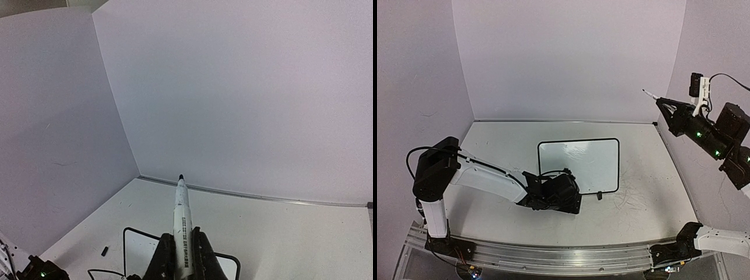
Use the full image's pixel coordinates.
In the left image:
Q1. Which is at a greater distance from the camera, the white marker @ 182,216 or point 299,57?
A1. The more distant is point 299,57.

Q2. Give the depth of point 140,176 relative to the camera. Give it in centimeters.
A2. Depth: 113.2 centimeters.

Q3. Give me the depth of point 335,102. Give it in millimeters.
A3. Around 450 millimeters.

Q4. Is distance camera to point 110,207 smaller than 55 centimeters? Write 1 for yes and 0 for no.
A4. 0

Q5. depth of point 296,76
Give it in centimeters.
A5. 48.9 centimeters, roughly.

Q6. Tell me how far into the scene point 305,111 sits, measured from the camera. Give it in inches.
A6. About 20.3 inches from the camera.

